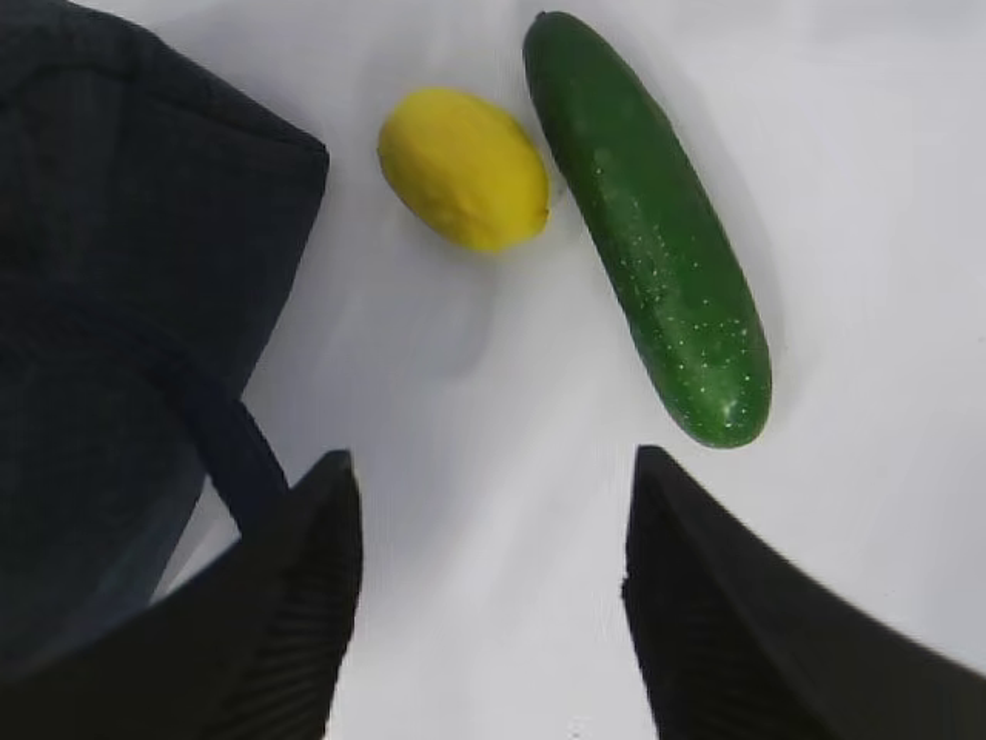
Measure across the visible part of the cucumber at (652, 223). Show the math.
Actual size ≈ 4.4 cm
Edges: (598, 248), (707, 200)
Size in pixels = √((707 − 598)² + (248 − 200)²) = 119 px
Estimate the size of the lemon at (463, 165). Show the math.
Actual size ≈ 7.2 cm
Edges: (400, 102), (532, 234)
Size in pixels = √((532 − 400)² + (234 − 102)²) = 187 px
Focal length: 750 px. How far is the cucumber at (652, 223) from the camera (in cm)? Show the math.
Distance from the camera = focal length × actual size / size in pixels = 750 × 4.4 / 119 = 27.7 cm
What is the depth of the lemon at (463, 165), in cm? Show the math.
Distance from the camera = focal length × actual size / size in pixels = 750 × 7.2 / 187 = 28.9 cm
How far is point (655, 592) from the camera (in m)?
0.102
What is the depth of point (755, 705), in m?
0.068
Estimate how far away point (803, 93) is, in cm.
31.4
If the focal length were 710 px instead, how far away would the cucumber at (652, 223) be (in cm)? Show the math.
Distance from the camera = focal length × actual size / size in pixels = 710 × 4.4 / 119 = 26.3 cm
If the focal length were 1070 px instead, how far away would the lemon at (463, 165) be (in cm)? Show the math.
Distance from the camera = focal length × actual size / size in pixels = 1070 × 7.2 / 187 = 41.2 cm
